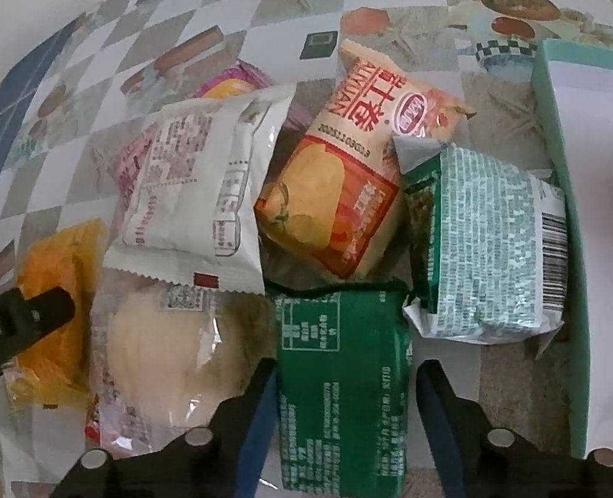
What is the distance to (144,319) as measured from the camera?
12.4 cm

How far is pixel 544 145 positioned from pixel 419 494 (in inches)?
6.29

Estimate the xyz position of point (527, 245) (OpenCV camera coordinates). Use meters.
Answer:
(0.069, -0.002, 0.101)

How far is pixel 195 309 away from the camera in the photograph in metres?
0.122

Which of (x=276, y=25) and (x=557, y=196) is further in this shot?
(x=276, y=25)

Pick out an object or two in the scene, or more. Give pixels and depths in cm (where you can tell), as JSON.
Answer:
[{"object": "teal-rimmed tray", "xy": [578, 236], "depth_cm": 9.5}, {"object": "orange packet", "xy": [340, 185], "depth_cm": 12.5}, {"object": "pale green packet", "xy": [489, 245], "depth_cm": 10.1}, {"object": "white packet", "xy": [203, 185], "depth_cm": 11.9}, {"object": "dark green packet", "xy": [343, 388], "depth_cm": 10.4}, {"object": "clear-wrapped bun", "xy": [167, 352]}]

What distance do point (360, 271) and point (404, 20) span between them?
16.2 cm

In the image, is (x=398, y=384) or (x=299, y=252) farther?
(x=299, y=252)

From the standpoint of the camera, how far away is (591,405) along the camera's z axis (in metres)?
0.098

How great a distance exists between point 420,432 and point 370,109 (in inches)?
4.79

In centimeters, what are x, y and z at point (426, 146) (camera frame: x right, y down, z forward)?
(4.0, -3.6, 11.7)

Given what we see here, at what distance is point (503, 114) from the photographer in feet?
0.486

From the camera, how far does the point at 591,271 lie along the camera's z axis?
11.3 cm

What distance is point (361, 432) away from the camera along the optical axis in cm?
10.0

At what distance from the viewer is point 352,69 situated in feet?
0.437

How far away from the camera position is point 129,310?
5.03 inches

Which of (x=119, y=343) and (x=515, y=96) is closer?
(x=119, y=343)

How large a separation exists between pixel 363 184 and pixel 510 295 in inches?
2.45
